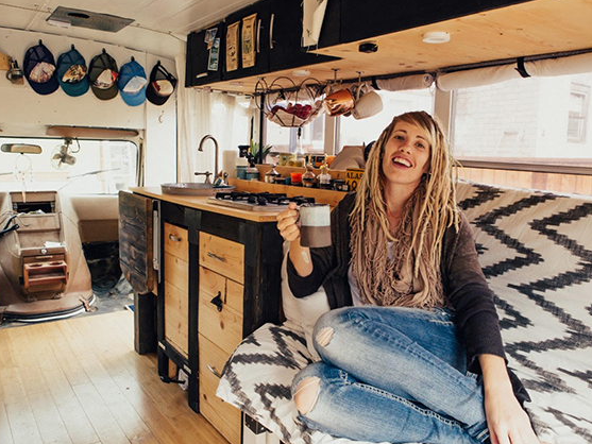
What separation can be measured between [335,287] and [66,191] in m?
3.68

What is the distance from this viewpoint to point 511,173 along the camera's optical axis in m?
2.60

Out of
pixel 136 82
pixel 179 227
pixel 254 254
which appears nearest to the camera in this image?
pixel 254 254

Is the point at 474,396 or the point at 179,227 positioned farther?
the point at 179,227

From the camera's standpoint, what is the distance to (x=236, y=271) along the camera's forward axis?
2.23m

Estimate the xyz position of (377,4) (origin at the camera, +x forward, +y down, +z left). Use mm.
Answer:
(2057, -897, -338)

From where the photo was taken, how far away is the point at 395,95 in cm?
327

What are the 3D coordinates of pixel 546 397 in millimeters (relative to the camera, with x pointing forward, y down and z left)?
(1577, 552, -787)

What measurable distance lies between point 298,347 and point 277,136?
268 centimetres

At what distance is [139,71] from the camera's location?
15.2 feet

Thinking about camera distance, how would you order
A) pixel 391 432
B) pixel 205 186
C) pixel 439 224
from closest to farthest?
pixel 391 432, pixel 439 224, pixel 205 186

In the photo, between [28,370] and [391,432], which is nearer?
[391,432]

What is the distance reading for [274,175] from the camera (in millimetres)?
3370

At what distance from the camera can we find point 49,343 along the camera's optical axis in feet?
11.4

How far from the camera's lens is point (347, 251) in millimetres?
1932

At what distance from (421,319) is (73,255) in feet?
11.5

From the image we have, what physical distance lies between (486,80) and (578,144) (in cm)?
53

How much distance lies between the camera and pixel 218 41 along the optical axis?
3650mm

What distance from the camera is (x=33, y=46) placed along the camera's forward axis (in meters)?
4.21

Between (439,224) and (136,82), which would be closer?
(439,224)

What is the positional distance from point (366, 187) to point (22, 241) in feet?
10.8

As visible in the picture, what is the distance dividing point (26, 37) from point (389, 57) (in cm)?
329

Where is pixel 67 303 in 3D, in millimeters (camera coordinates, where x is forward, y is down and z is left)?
(4082, 663, 1865)
